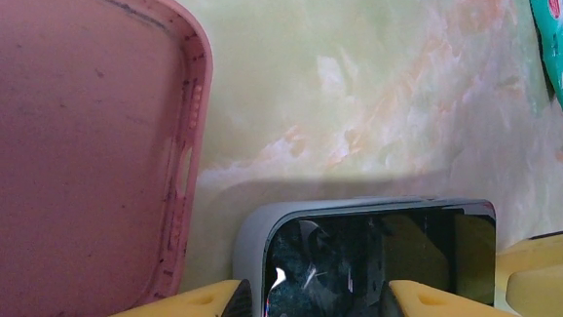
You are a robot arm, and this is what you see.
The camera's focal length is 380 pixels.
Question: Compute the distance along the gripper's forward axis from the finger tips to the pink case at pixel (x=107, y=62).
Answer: Approx. 0.5 inches.

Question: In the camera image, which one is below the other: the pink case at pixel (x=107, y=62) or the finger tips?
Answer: The finger tips appear below the pink case at pixel (x=107, y=62) in the camera image.

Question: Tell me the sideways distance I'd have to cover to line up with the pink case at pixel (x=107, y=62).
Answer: 1.8 inches to the left.

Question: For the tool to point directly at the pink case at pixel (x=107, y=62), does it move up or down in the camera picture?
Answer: In the picture, up.

